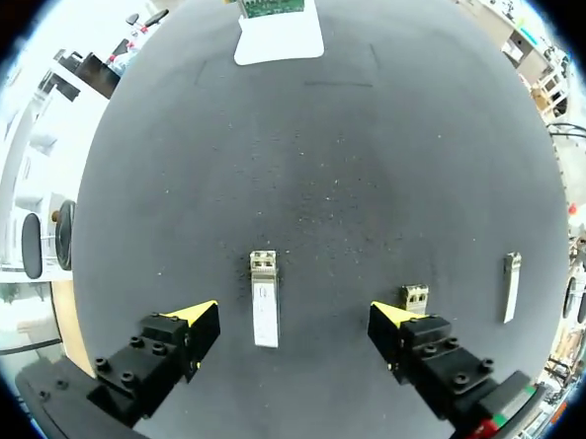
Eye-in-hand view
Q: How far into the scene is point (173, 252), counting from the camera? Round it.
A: 0.12 m
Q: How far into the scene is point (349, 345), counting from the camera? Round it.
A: 0.10 m
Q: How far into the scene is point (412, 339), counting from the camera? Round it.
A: 0.05 m
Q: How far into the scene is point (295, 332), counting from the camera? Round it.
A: 0.11 m
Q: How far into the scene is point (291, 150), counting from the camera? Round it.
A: 0.13 m
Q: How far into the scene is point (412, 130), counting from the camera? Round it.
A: 0.12 m
